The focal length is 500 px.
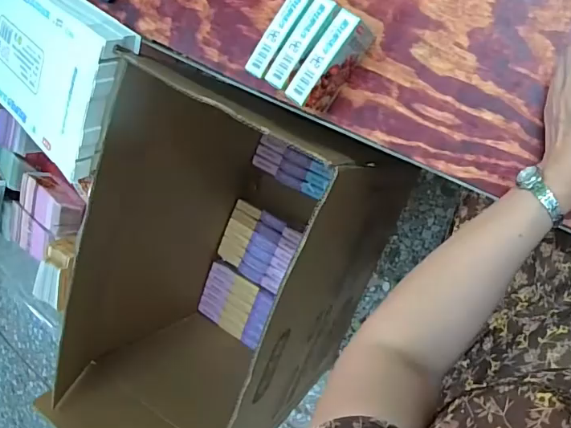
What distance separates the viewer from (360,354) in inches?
13.15

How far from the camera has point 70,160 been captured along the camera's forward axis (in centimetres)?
62.2

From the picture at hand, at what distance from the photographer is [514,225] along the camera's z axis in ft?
1.136

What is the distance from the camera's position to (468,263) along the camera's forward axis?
0.345 metres

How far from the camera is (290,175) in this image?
1086 mm

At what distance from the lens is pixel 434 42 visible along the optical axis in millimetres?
446

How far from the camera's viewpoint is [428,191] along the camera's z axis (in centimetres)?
106.8

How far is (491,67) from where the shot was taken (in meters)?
0.424

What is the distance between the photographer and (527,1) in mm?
404
